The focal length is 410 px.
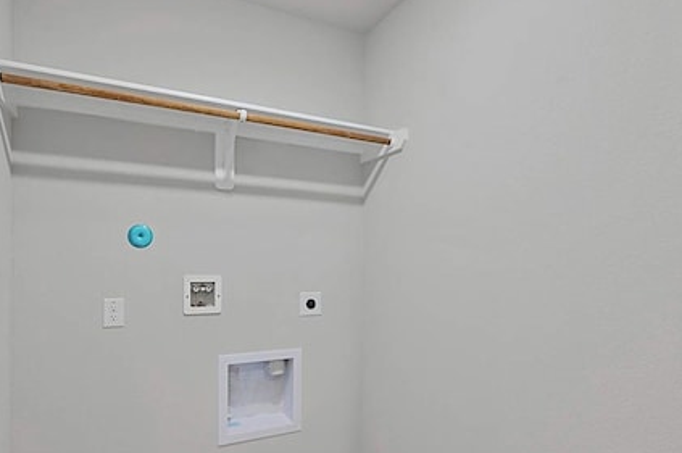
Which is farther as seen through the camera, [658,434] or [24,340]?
[24,340]

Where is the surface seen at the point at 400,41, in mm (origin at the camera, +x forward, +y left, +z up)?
(2099, -279, 870)

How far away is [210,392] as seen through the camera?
5.93ft

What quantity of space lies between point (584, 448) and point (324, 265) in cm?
135

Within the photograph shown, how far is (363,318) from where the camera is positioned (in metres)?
2.22

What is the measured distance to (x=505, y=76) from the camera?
1.53 m

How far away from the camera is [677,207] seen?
3.40 feet

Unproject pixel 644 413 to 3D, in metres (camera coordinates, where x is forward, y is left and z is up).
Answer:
(1.04, -0.78, -0.49)

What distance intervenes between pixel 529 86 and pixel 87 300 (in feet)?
6.01

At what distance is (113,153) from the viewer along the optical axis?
1.72 m

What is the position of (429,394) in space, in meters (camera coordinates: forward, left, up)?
(1.73, -0.38, -0.74)

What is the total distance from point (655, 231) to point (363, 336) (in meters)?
1.45

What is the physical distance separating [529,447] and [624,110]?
3.45 ft

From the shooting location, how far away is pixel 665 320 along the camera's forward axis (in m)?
1.03

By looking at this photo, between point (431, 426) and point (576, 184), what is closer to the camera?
point (576, 184)

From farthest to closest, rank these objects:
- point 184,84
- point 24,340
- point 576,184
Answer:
point 184,84
point 24,340
point 576,184

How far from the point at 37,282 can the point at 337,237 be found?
53.2 inches

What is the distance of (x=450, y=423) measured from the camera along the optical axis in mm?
1610

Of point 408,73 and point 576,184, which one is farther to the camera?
point 408,73

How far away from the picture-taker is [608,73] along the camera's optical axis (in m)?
1.21

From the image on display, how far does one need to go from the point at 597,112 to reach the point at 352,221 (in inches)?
49.2

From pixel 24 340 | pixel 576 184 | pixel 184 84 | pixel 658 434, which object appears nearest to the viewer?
pixel 658 434

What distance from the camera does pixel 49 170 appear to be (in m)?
1.60
